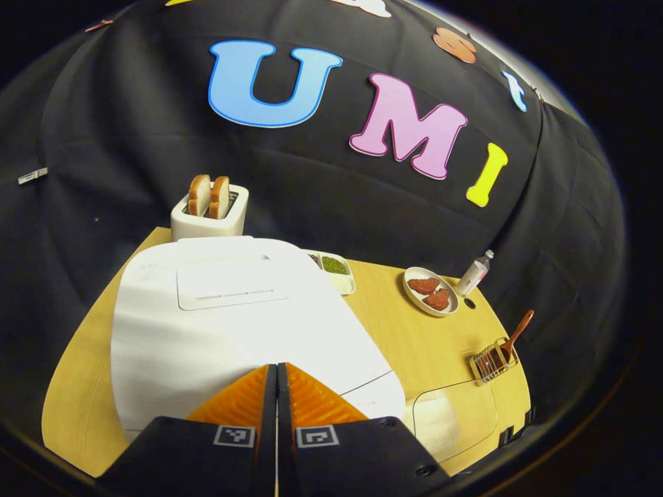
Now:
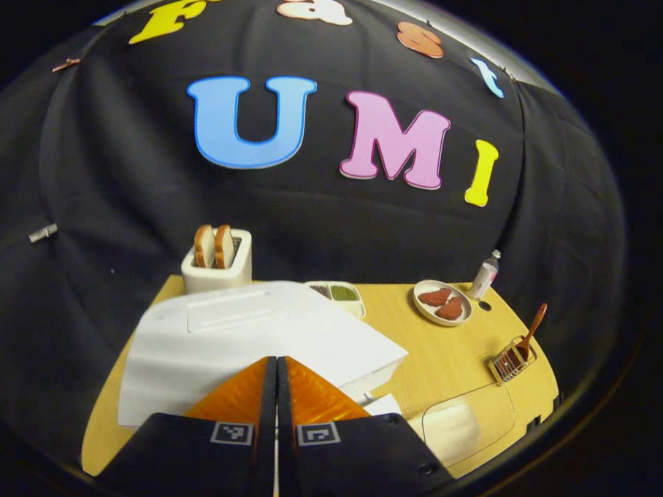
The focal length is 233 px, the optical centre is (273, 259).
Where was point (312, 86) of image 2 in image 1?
[337, 61]
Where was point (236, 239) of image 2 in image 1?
[232, 194]
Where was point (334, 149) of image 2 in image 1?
[348, 123]
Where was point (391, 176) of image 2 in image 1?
[398, 158]
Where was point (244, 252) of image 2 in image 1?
[240, 206]
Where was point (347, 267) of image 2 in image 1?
[341, 241]
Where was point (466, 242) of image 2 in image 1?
[461, 238]
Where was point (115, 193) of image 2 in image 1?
[114, 140]
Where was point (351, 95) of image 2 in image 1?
[375, 76]
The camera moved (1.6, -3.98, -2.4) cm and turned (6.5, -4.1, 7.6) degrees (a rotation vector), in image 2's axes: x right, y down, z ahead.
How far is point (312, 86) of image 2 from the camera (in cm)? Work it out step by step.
Same point in image 1: (337, 61)
Lens distortion: too large to triangulate
Estimated depth ≈ 42.7 cm
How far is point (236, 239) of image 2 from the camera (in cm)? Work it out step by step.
Same point in image 1: (232, 194)
Lens distortion: too large to triangulate
Estimated depth ≈ 56.2 cm
